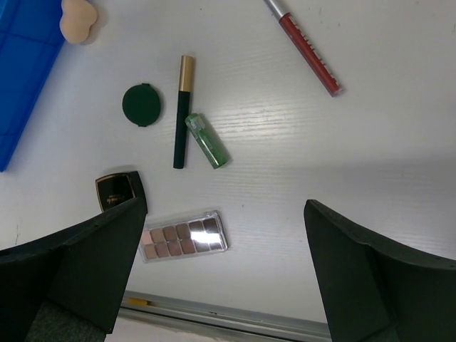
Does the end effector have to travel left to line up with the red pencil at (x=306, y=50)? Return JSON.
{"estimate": false}
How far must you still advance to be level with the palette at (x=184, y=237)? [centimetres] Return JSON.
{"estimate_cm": 8.2}
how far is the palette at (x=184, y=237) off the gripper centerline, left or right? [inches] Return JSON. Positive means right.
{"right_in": -2.3}
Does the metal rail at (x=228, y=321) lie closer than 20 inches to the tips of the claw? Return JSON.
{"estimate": true}
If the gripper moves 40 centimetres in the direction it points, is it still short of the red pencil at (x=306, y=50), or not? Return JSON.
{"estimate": false}
